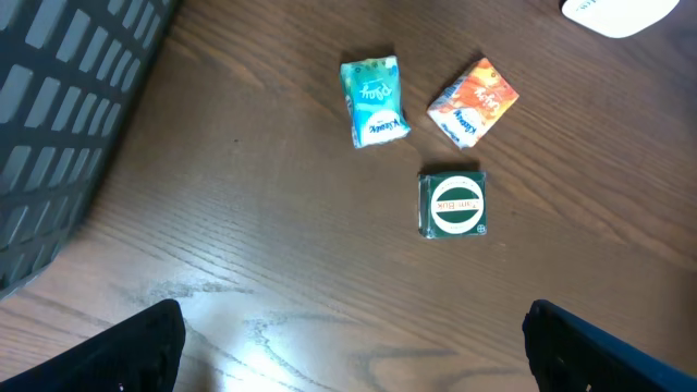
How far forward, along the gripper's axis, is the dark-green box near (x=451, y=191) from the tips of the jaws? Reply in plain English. Counting only the direction the gripper points, the dark-green box is ahead of the jaw tips by 23.8 centimetres.
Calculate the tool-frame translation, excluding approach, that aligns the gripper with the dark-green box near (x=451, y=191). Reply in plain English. In the gripper's frame, pointing the fingers straight at the dark-green box near (x=451, y=191) calls for a shift of 9.6 centimetres to the right and 7.3 centimetres down.
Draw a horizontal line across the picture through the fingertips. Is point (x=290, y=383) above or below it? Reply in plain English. Point (x=290, y=383) appears below the fingertips in the picture.
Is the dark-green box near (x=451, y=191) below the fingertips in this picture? No.
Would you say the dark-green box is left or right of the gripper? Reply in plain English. In the photo, the dark-green box is found to the right of the gripper.
